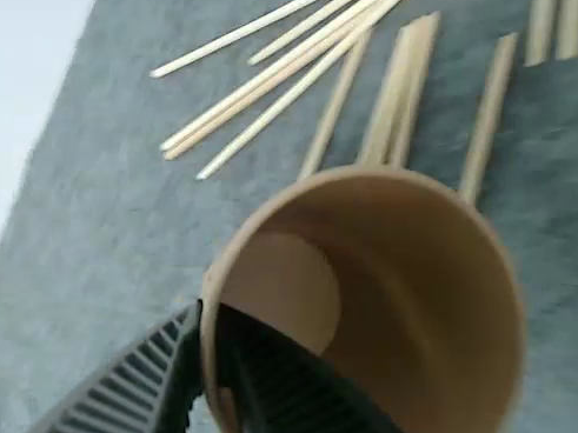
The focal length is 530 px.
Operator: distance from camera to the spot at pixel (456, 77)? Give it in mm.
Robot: 258 millimetres
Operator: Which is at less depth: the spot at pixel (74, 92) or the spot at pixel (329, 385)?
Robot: the spot at pixel (329, 385)
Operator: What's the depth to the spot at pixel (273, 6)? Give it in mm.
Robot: 308 millimetres
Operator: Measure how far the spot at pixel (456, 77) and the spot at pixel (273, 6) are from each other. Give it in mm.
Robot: 114 millimetres
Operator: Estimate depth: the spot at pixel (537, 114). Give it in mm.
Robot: 242 millimetres
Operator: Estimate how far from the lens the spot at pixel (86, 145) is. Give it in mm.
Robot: 360 millimetres
